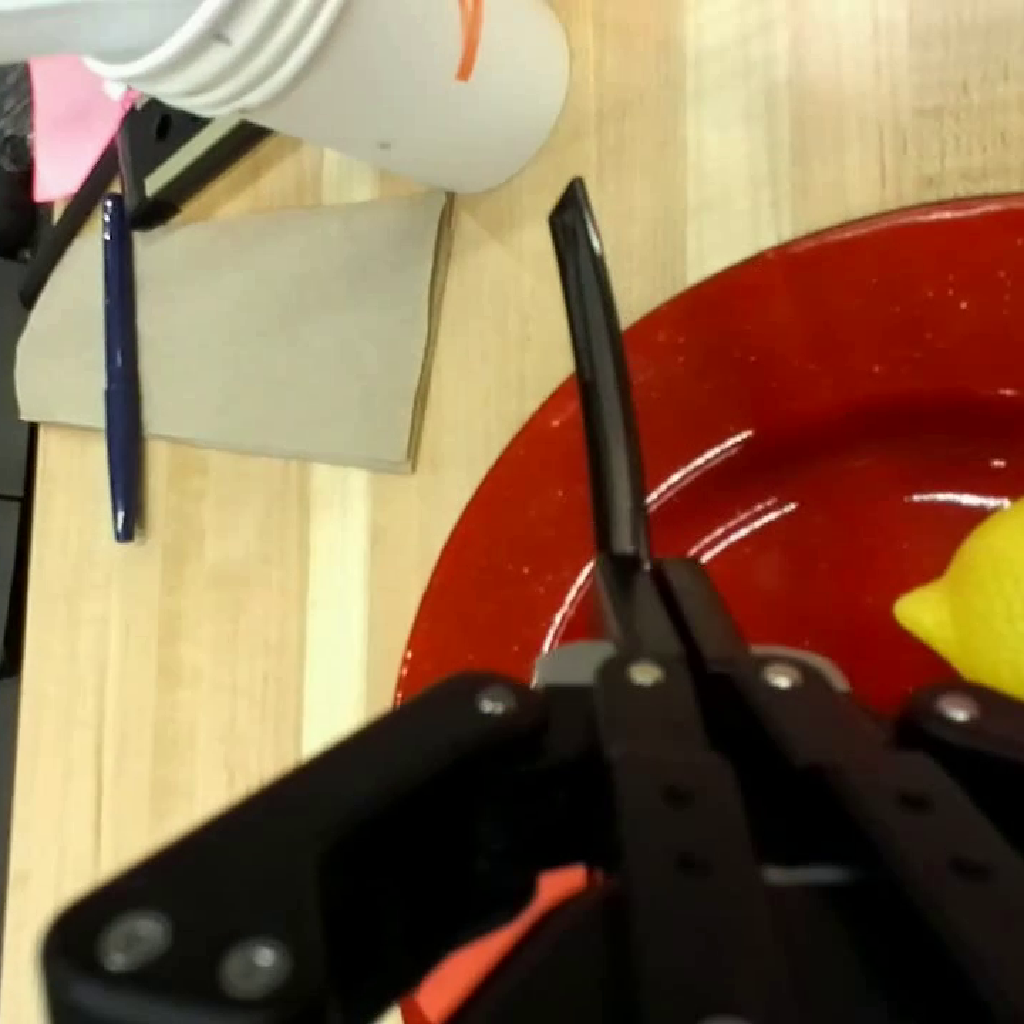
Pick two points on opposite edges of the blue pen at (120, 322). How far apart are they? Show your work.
True size ≈ 14.0 cm
Edges: (116, 195), (127, 540)
Size in the image = √((127 - 116)² + (540 - 195)²) = 345 px
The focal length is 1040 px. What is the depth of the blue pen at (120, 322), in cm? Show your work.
Distance from the camera = focal length × true size / size in the image = 1040 × 14.0 / 345 = 42.2 cm
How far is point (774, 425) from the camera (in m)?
0.227
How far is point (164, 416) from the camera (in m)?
0.388
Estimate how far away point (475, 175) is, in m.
0.289
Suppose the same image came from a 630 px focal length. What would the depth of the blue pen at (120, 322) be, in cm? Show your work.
Distance from the camera = focal length × true size / size in the image = 630 × 14.0 / 345 = 25.6 cm
